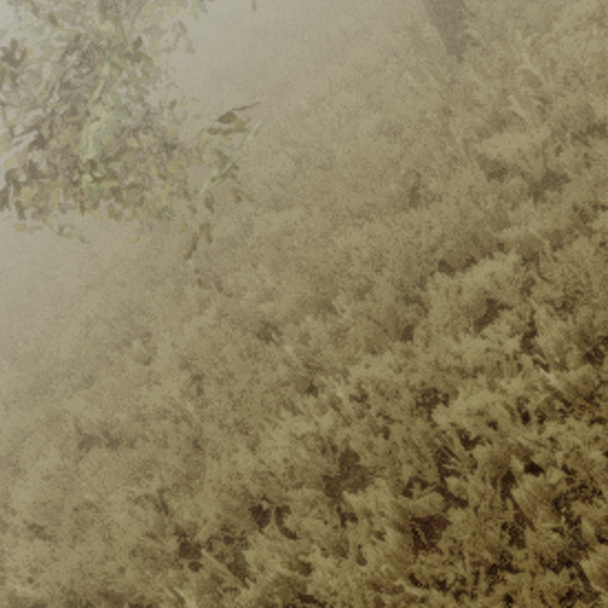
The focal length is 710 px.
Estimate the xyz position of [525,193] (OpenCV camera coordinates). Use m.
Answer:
(1.82, -0.95, 6.29)

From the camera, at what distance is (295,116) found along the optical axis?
10626 millimetres

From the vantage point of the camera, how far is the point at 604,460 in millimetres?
4001

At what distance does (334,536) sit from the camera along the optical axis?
486cm

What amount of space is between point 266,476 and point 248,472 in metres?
0.18

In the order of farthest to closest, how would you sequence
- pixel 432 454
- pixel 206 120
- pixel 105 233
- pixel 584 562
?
1. pixel 206 120
2. pixel 105 233
3. pixel 432 454
4. pixel 584 562

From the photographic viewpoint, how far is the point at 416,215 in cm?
624

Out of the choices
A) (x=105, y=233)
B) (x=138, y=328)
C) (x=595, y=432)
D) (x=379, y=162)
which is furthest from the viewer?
(x=105, y=233)

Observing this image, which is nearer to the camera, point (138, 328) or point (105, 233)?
point (138, 328)

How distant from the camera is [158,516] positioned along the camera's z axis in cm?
564

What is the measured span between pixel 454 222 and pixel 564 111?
1686 millimetres

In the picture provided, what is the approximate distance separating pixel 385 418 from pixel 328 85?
620 cm

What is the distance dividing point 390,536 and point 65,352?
623 cm

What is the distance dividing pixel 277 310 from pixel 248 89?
7.35 metres

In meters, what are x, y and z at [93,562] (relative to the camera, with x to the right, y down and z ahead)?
(-1.75, 2.12, 5.68)

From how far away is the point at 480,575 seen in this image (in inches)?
159

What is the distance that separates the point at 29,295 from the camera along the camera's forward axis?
1274cm

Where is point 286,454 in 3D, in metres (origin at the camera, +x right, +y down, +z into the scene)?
(-0.16, 1.09, 5.22)

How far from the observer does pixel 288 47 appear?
43.1ft

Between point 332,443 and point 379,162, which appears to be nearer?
point 332,443

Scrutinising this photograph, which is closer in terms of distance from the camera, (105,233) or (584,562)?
(584,562)

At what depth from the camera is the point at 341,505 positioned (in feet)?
16.9

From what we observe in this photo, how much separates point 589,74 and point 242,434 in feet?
14.6
